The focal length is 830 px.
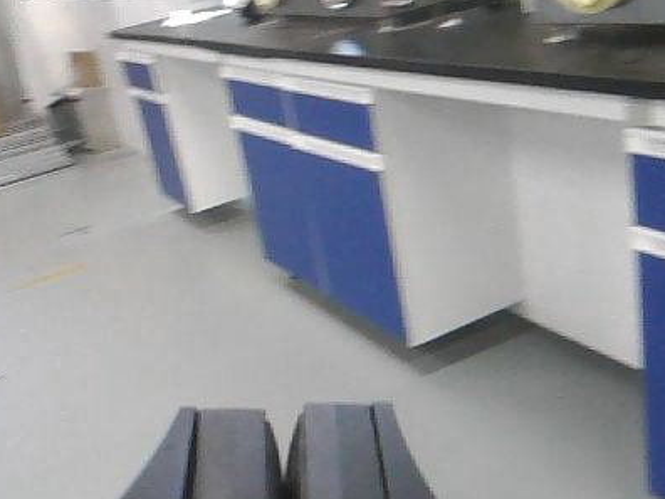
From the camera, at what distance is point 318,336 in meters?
2.189

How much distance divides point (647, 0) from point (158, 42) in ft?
5.955

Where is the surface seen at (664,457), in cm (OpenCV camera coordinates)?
(49.7, 31.4, 129.0)

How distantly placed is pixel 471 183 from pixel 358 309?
44.8 centimetres

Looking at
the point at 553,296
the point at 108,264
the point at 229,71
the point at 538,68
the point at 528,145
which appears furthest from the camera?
the point at 108,264

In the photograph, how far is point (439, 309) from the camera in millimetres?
1878

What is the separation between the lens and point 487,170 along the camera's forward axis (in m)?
1.849

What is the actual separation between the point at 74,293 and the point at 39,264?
0.428 meters

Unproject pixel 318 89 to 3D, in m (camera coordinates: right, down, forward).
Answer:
(-0.032, -0.353, 1.837)

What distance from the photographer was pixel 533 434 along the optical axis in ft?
5.462

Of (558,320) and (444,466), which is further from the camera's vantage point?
(558,320)

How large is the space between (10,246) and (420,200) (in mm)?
2182

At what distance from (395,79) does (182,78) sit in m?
1.534

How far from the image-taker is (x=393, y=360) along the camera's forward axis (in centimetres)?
201.4

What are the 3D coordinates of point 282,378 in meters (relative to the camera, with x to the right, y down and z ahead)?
(-0.121, 0.316, 2.015)

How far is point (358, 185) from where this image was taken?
1.846m

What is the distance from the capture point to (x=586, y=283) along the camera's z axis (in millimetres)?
1819

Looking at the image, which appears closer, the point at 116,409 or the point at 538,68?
the point at 538,68

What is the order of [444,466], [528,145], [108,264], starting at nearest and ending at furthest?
[444,466] → [528,145] → [108,264]

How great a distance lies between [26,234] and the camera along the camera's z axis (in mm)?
3472

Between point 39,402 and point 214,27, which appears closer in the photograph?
point 39,402

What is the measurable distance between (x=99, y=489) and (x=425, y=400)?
0.718 m

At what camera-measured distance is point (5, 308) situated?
2729 mm
